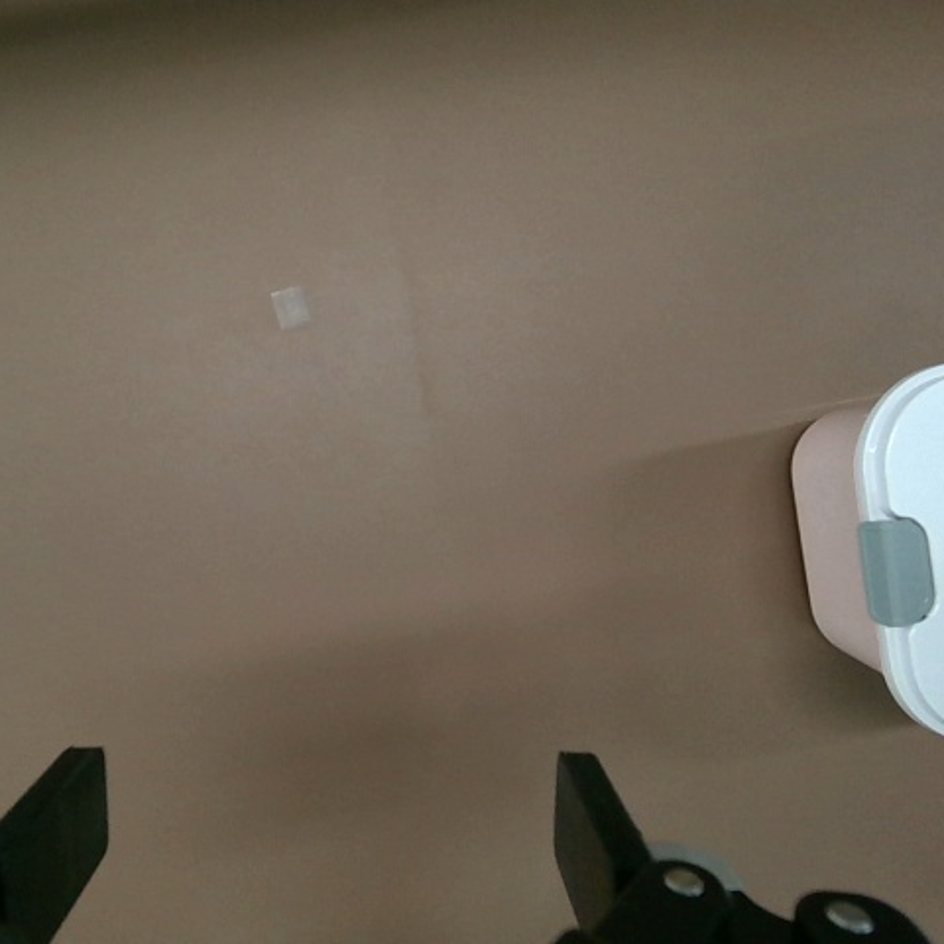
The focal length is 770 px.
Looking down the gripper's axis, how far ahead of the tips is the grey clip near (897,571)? approximately 288 mm
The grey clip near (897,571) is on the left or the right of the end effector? right
